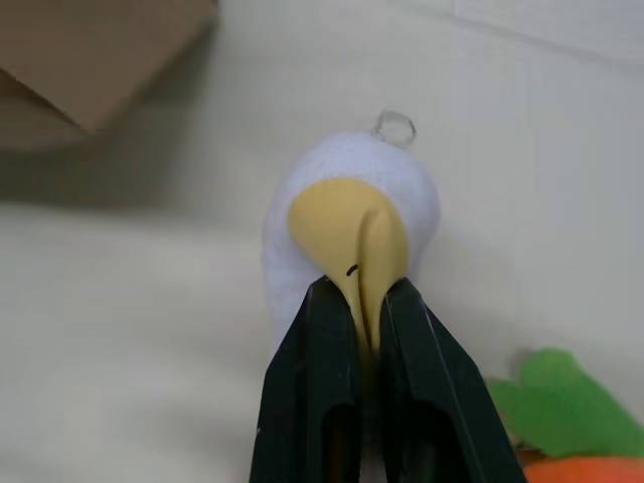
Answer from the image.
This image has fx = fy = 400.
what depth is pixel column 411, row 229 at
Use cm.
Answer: 8.9 cm
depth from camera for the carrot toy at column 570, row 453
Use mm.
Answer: 116 mm
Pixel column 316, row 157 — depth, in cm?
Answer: 9.7 cm
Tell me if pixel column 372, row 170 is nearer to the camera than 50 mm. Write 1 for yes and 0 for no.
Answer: 0
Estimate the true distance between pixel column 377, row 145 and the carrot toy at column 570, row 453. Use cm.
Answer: 10.6 cm
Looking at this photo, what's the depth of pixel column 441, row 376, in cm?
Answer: 6.1 cm
